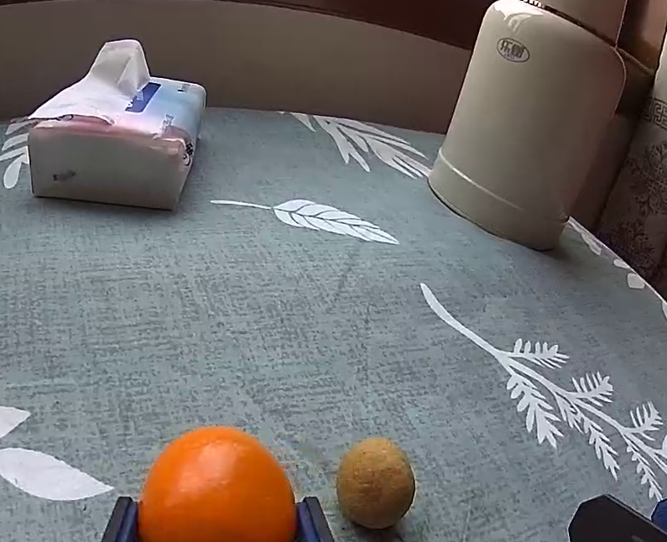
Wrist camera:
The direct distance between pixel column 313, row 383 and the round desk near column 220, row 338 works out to 4.3 centimetres.
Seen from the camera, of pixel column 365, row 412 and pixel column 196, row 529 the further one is pixel column 365, row 412.
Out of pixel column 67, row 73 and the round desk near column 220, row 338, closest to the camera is the round desk near column 220, row 338.
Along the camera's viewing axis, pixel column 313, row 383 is 20.4 centimetres out.
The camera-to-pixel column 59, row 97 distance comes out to 28.8 centimetres.
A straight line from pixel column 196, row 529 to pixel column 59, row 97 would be 29.6 centimetres long.
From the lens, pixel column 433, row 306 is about 27.2 centimetres away.
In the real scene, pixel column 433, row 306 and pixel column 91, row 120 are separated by 21.4 centimetres, point to point.
